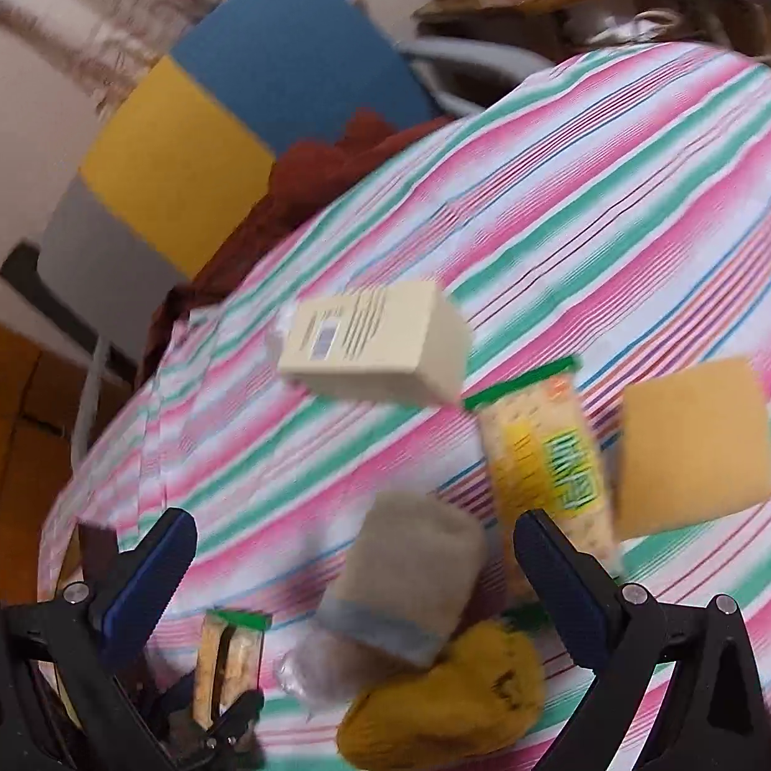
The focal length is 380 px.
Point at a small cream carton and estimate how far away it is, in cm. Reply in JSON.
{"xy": [395, 342], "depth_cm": 17.7}
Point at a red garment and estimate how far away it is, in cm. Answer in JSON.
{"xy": [312, 171], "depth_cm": 35.4}
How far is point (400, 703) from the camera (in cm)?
9.9
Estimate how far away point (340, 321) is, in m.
0.21
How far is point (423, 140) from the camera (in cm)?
30.0
